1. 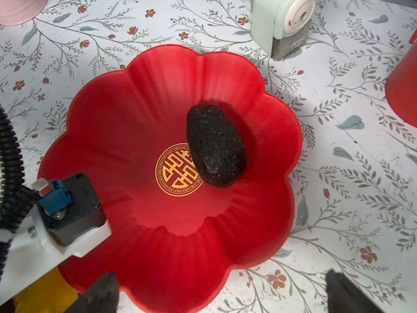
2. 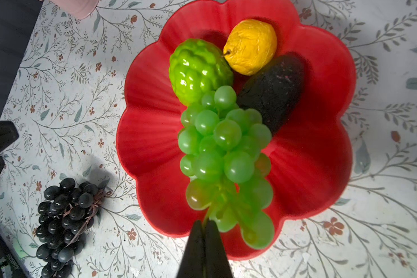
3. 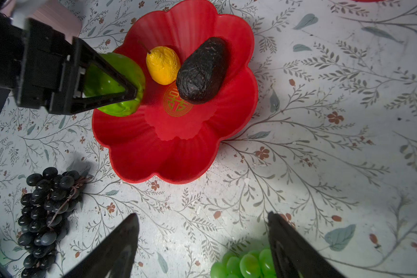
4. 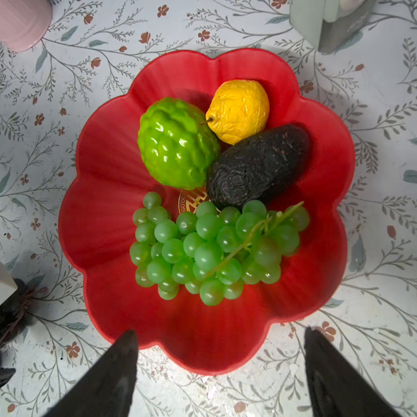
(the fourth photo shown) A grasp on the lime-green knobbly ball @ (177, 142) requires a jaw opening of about 6.0cm.
